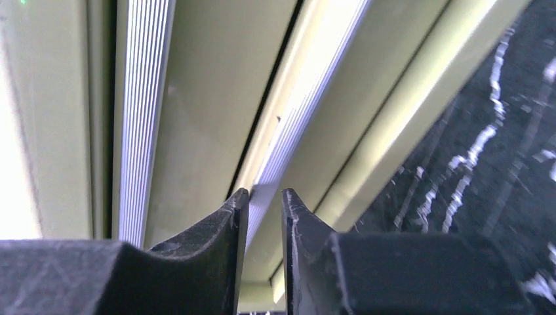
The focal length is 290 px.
Can you tell how far pixel (473, 220) is from the camera in cm? 11.5cm
What distance separates pixel (280, 140) from the camera in cm? 12.9cm
i need the depth for pixel (18, 180)
Measure in cm. 11.7cm
Not the pixel distance, the real one: how far is pixel (18, 180) from pixel (400, 140) in cm? 17.3cm
